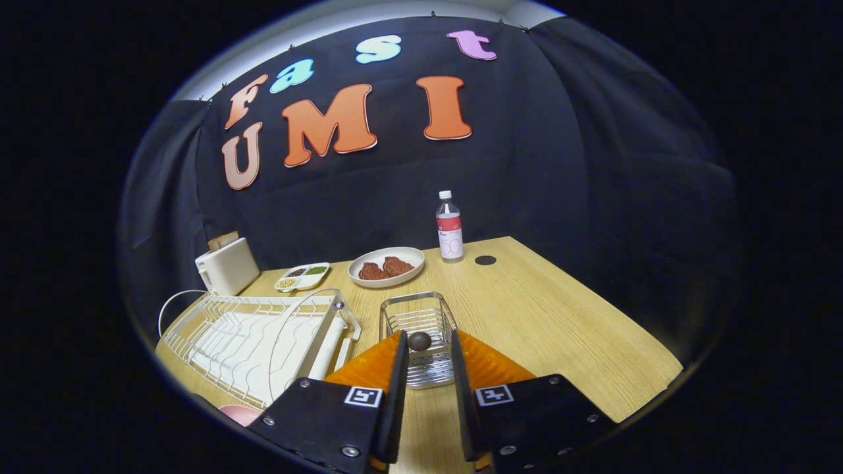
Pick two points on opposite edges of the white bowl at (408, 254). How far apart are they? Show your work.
Physical size ≈ 18.9 cm
Edge pixels: (349, 275), (424, 259)
Size in pixels = √((424 − 349)² + (275 − 259)²) = 77 px
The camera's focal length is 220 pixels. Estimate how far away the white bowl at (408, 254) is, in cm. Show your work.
Depth = focal length × physical size / size in pixels = 220 × 18.9 / 77 = 54.0 cm
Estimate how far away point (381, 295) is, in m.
0.406
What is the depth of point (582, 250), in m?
0.745
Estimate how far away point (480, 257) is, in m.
0.520
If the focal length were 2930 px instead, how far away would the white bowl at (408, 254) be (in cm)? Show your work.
Depth = focal length × physical size / size in pixels = 2930 × 18.9 / 77 = 719.2 cm
